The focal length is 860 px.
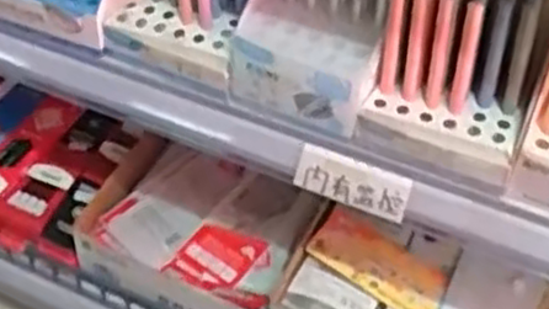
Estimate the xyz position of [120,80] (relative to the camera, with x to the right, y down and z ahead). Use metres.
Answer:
(-0.136, -0.065, 0.753)

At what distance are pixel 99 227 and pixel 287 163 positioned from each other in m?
0.300

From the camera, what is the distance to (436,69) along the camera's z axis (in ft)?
2.081

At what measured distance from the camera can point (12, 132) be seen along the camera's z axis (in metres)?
1.015

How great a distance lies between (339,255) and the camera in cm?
86.0

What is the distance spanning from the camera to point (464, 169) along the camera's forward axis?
0.647 meters

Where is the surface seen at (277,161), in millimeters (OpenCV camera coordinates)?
(2, 6, 713)

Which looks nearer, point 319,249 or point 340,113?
point 340,113

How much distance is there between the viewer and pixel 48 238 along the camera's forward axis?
932mm

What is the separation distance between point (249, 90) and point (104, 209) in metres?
0.322

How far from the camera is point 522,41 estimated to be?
0.611 m

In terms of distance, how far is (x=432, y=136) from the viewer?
64.3 centimetres

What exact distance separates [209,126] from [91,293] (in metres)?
0.308

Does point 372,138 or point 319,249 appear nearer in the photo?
point 372,138

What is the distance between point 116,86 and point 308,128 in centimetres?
19.2

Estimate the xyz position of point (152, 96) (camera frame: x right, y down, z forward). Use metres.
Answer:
(-0.108, -0.051, 0.756)

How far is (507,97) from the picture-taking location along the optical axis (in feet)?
2.098

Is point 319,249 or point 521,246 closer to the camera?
point 521,246

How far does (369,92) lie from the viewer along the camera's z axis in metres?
0.654

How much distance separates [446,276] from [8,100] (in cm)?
56.6

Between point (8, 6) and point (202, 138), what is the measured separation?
20.9 centimetres
